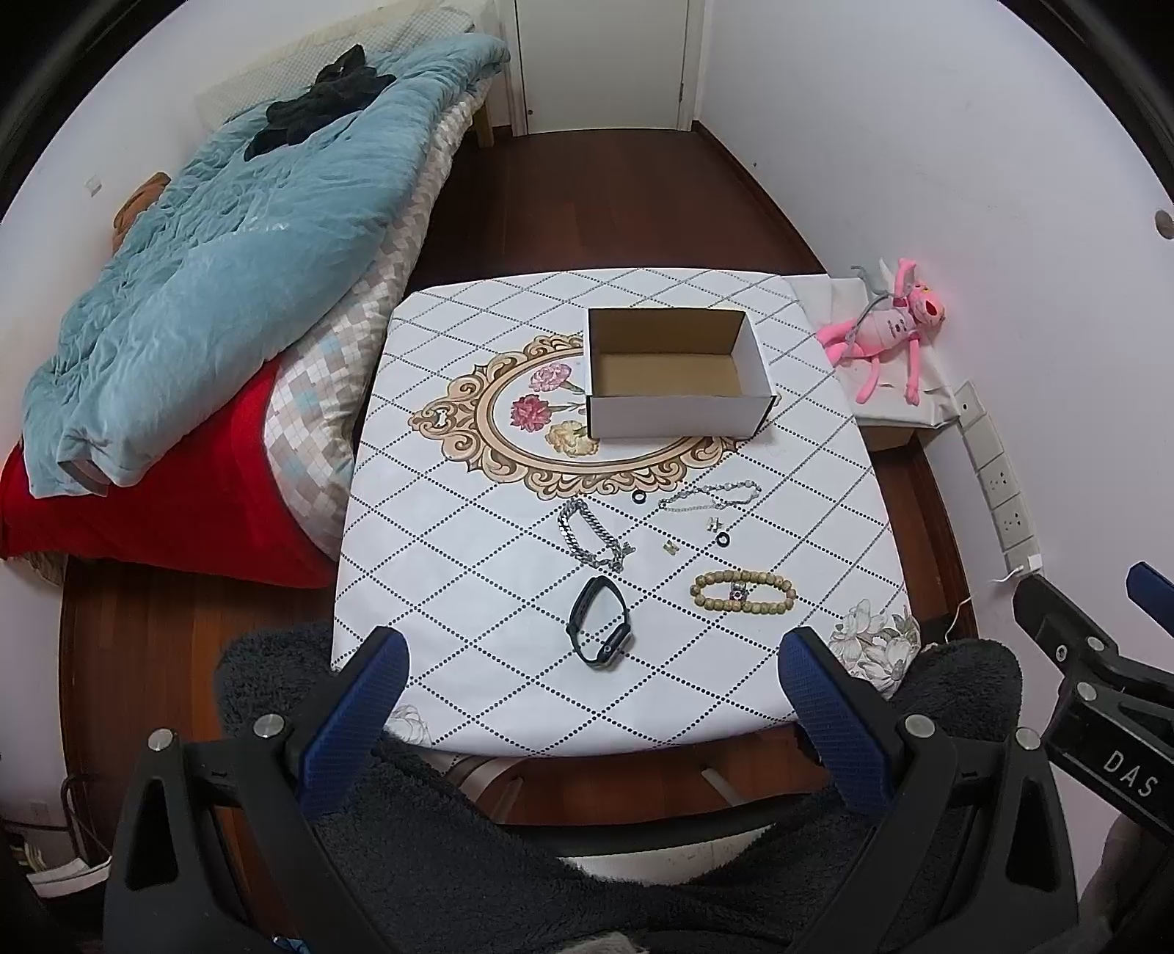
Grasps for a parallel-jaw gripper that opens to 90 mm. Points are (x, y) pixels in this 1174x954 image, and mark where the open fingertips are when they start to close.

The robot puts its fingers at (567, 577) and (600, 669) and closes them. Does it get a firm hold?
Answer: No

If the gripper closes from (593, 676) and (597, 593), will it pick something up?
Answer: No

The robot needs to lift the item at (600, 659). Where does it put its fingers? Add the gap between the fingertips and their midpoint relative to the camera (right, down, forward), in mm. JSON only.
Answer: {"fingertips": [[561, 603], [638, 639]], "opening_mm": 72, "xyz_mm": [8, 103, 368]}

